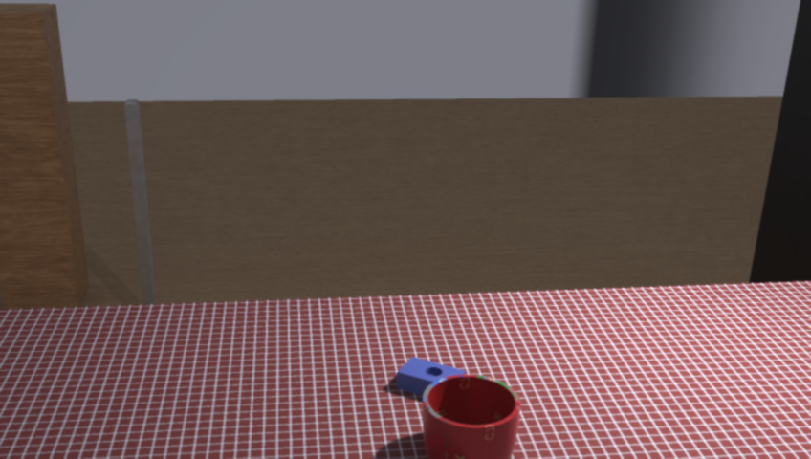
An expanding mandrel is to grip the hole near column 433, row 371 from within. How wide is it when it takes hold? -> 0.018 m
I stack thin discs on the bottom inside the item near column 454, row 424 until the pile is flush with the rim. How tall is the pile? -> 0.053 m
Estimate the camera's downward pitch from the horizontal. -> 22°
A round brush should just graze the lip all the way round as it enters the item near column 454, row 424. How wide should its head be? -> 0.080 m
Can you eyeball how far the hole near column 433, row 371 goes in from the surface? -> 0.008 m
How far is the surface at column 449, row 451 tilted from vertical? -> 5°
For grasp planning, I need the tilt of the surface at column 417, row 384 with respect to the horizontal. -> 90°
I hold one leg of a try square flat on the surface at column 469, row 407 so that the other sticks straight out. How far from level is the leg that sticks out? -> 6°
